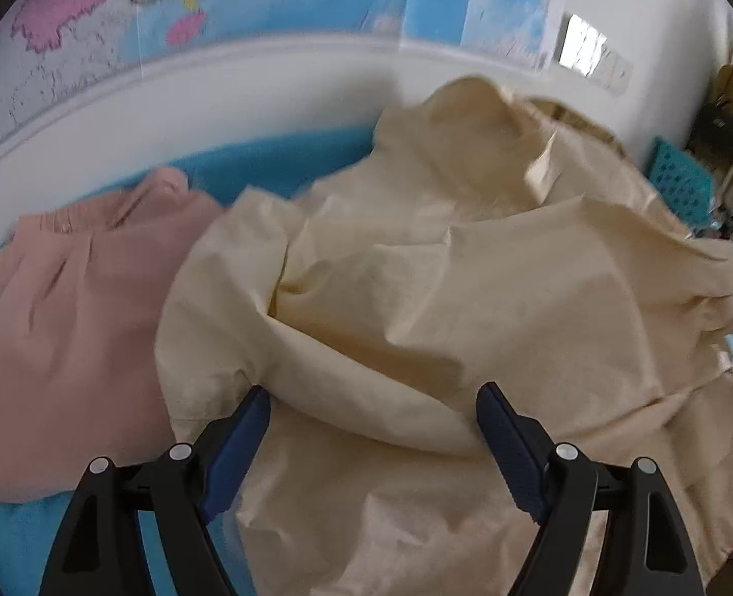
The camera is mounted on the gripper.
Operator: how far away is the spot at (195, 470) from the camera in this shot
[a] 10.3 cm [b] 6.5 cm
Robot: b
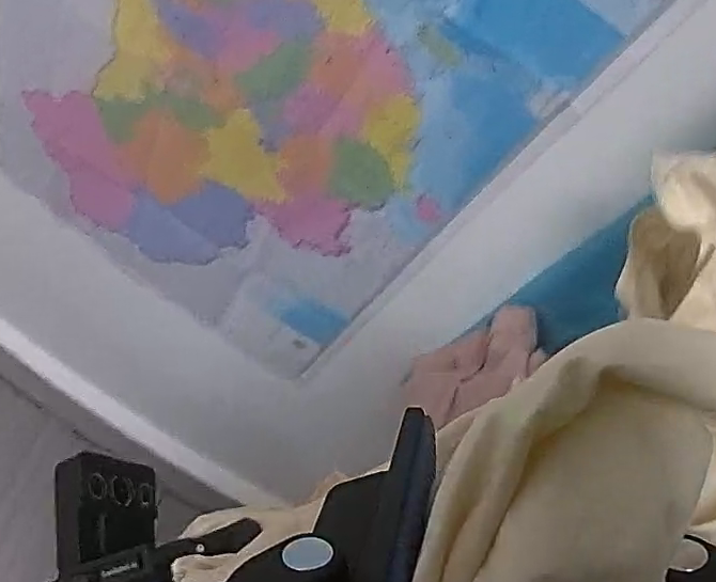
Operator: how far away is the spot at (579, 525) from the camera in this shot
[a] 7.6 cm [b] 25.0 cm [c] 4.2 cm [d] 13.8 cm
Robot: a
